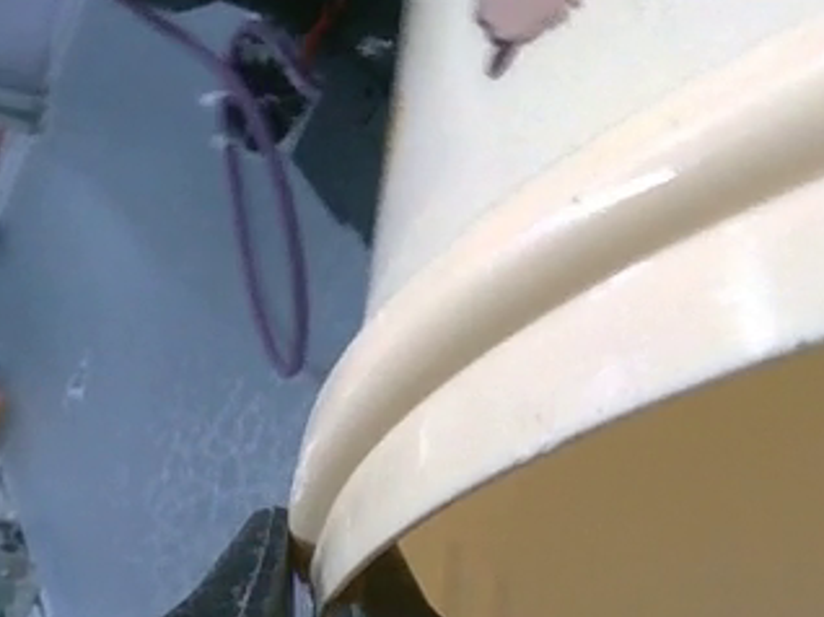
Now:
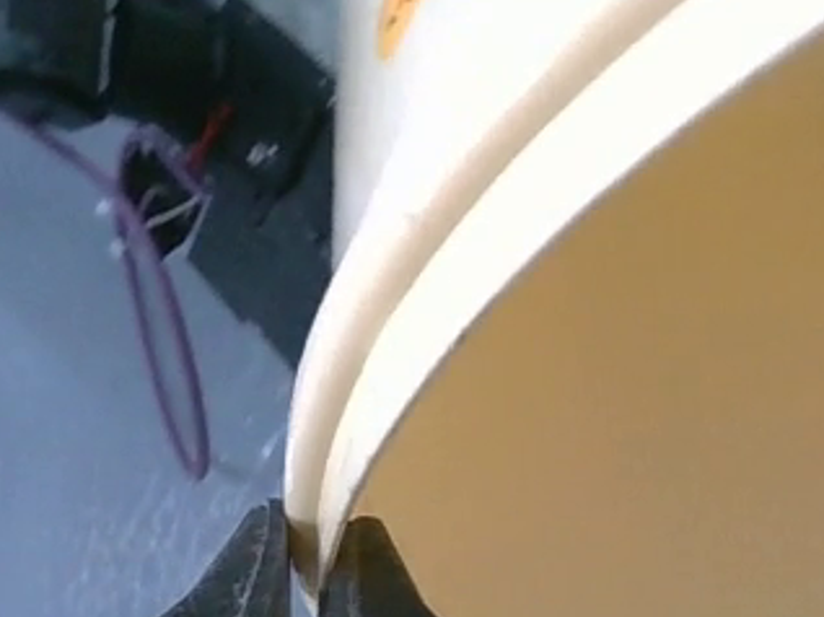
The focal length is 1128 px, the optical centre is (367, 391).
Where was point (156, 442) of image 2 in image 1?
[246, 344]
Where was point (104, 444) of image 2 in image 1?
[194, 344]
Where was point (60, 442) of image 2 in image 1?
[151, 340]
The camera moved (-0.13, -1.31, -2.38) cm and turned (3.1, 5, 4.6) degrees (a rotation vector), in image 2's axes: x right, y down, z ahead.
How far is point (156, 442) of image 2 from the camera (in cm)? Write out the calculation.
Same point in image 1: (246, 344)
Lens distortion: small
Without the rotation = (246, 344) rotated by (-3.1, -5, -4.6) degrees = (144, 419)
Parallax in y = 419 − 442 = -23 px
Pixels from centre = 419 − 391 = 28 px
Depth = (focal length × move down − pixels from centre × move ahead) / parallax = (1128 × (-1.31) − 28 × (-2.38)) / (-23) = (-1477.68 − (-66.64)) / (-23) = -1411.04 / (-23) = 61.3 cm
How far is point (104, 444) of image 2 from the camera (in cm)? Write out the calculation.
Same point in image 1: (194, 344)
Lens distortion: small
Without the rotation = (194, 344) rotated by (-3.1, -5, -4.6) degrees = (91, 423)
Parallax in y = 423 − 444 = -21 px
Pixels from centre = 423 − 391 = 32 px
Depth = (focal length × move down − pixels from centre × move ahead) / parallax = (1128 × (-1.31) − 32 × (-2.38)) / (-21) = (-1477.68 − (-76.16)) / (-21) = -1401.52 / (-21) = 66.7 cm
